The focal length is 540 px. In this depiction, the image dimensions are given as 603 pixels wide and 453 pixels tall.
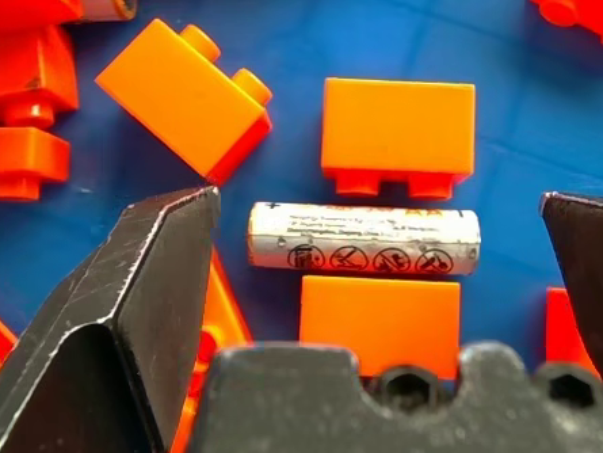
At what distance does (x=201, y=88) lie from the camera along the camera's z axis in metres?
0.116

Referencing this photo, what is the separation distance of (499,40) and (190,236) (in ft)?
0.308

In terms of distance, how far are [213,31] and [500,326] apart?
9.9 centimetres

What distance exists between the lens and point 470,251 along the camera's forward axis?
0.375 feet

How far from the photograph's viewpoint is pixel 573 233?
90 millimetres

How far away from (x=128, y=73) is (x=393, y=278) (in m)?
0.073

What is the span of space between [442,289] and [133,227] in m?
0.064

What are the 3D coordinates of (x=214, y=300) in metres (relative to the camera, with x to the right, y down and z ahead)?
(-0.019, 0.016, 0.119)

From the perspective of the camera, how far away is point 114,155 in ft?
0.427

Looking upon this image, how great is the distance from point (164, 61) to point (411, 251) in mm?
68

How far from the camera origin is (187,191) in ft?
0.323

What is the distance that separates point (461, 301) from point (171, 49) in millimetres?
86

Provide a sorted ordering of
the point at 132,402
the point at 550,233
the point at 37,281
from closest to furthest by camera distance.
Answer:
the point at 132,402 → the point at 550,233 → the point at 37,281

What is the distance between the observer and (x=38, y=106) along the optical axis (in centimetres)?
12.3

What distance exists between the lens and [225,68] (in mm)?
132

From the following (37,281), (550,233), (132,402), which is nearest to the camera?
(132,402)

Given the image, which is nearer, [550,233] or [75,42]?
[550,233]

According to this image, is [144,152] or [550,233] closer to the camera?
[550,233]

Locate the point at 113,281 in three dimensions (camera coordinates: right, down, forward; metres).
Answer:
(-0.022, 0.006, 0.066)

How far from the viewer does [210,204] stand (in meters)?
0.109

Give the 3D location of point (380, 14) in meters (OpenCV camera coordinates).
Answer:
(0.020, -0.054, 0.132)

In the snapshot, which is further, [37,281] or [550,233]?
[37,281]

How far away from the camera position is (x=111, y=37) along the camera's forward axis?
135 millimetres
